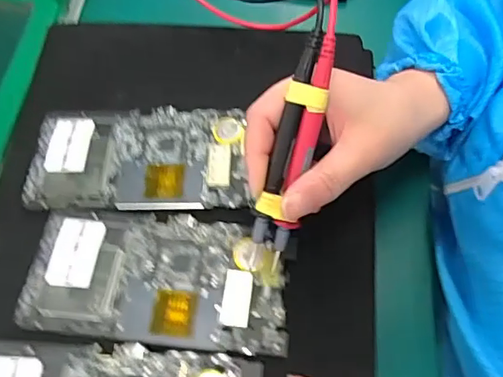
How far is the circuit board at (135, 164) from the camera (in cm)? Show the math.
Endpoints: (32, 158), (243, 158)
Physical size ≈ 14.2 cm
Size in pixels = 243 - 32 = 211 px
Focal length ≈ 510 px
Depth = focal length · physical size / size in pixels = 510 · 14.2 / 211 = 34.3 cm
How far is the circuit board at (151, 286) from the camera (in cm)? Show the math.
Endpoints: (21, 289), (286, 317)
Physical size ≈ 15.9 cm
Size in pixels = √((286 - 21)² + (317 - 289)²) = 266 px
Depth = focal length · physical size / size in pixels = 510 · 15.9 / 266 = 30.5 cm
